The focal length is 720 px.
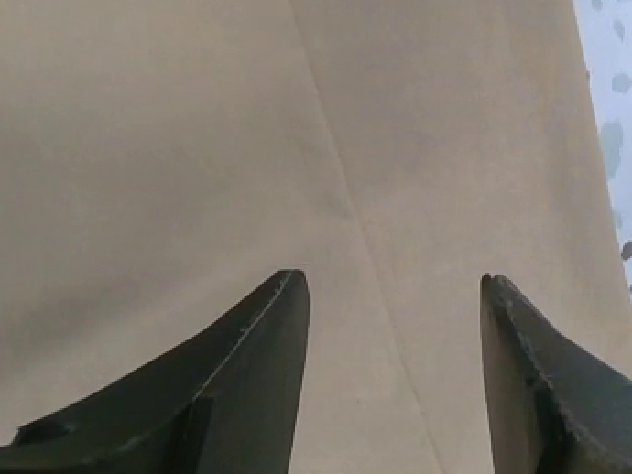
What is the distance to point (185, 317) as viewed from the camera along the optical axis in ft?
0.736

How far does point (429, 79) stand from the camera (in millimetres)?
235

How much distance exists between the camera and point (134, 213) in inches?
8.31

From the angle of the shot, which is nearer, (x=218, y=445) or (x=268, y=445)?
(x=218, y=445)

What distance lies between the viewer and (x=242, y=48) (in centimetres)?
21.0

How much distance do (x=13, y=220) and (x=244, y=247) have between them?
0.063 m

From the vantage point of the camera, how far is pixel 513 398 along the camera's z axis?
0.094 m

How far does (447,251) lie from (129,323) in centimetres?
10.8

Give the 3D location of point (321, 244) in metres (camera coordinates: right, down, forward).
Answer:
(0.002, 0.002, 0.235)

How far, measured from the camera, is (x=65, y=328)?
0.696 ft

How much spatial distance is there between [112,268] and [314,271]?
0.061 meters

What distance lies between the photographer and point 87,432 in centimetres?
7.5

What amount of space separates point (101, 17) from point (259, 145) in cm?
5.6

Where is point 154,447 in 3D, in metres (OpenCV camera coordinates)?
(-0.014, 0.019, 0.070)

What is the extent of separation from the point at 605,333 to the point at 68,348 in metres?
0.207

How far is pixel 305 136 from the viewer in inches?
8.80

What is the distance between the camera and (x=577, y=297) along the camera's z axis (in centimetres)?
28.3

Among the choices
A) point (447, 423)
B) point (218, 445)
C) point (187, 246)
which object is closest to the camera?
point (218, 445)

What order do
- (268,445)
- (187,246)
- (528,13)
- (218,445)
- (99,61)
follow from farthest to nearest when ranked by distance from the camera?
(528,13)
(187,246)
(99,61)
(268,445)
(218,445)

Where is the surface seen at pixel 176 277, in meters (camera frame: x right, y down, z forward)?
(-0.040, 0.011, 0.220)

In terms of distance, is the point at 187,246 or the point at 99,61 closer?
the point at 99,61

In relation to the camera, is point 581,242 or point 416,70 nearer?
point 416,70

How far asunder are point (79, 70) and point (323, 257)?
9.1cm
